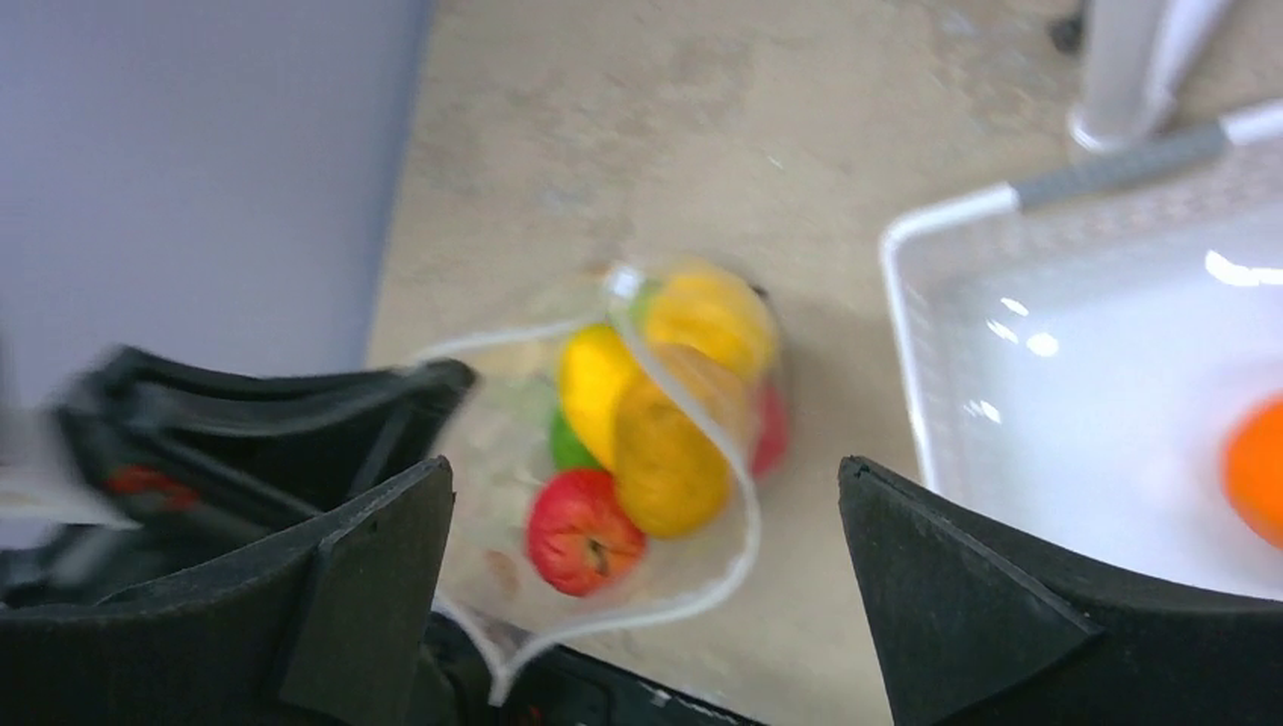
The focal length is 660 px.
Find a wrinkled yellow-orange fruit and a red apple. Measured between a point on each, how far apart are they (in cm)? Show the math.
Wrinkled yellow-orange fruit: at (710, 316), depth ~ 32.7 cm
Red apple: at (586, 545), depth ~ 32.9 cm
Gap in the image plane ~ 13.0 cm
Depth gap = 32.9 - 32.7 = 0.2 cm
Total distance = sqrt(gap in the image plane**2 + depth gap**2) = sqrt(13.0**2 + 0.2**2) = 13.0 cm
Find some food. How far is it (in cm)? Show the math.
Location: (1253, 452)
Edges: (1252, 413), (1252, 530)
Apparent span = 530 - 413 = 117 px
Physical span ~ 5.1 cm
Depth = focal length * physical span / apparent span = 660 * 5.1 / 117 = 28.8 cm
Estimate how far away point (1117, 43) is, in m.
0.257
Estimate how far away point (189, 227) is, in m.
0.553
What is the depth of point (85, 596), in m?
0.188
